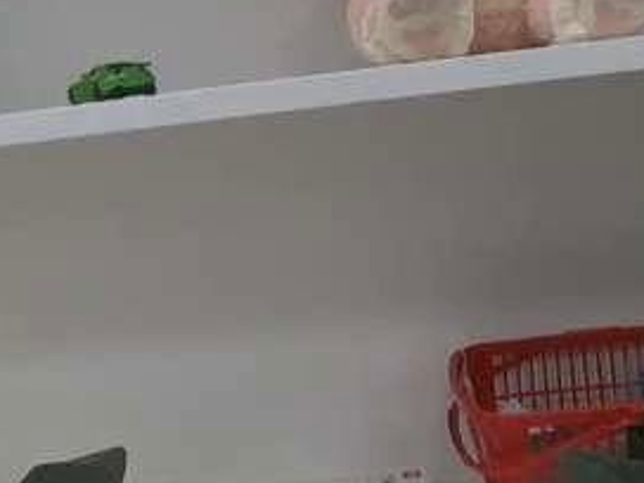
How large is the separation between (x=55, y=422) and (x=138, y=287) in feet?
0.487

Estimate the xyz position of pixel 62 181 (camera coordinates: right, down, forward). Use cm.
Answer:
(-22.0, -5.1, 78.5)

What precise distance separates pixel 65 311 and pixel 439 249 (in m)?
0.326

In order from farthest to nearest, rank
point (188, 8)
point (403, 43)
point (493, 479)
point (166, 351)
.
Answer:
point (166, 351), point (188, 8), point (493, 479), point (403, 43)

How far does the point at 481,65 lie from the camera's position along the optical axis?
1.687ft

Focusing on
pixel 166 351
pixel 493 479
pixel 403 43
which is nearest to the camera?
pixel 403 43

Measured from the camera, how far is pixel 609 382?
773mm

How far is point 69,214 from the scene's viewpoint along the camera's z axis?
2.589 feet

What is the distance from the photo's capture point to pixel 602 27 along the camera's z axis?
535mm

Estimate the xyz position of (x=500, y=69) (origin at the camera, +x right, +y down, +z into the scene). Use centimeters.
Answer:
(9.8, -9.4, 51.4)

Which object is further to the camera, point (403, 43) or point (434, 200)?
point (434, 200)

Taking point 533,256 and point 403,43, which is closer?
point 403,43

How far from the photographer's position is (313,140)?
30.17 inches

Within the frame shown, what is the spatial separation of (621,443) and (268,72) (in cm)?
39.1

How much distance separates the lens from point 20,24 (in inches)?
30.07

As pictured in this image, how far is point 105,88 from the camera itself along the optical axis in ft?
1.889

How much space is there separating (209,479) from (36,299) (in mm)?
220

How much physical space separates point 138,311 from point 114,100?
308mm

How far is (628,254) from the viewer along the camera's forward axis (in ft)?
2.519

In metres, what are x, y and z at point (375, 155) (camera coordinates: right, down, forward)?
(0.043, -0.071, 0.765)

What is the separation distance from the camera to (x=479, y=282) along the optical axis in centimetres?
77.9

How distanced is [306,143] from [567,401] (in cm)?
30.3

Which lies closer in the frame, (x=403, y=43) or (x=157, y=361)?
(x=403, y=43)
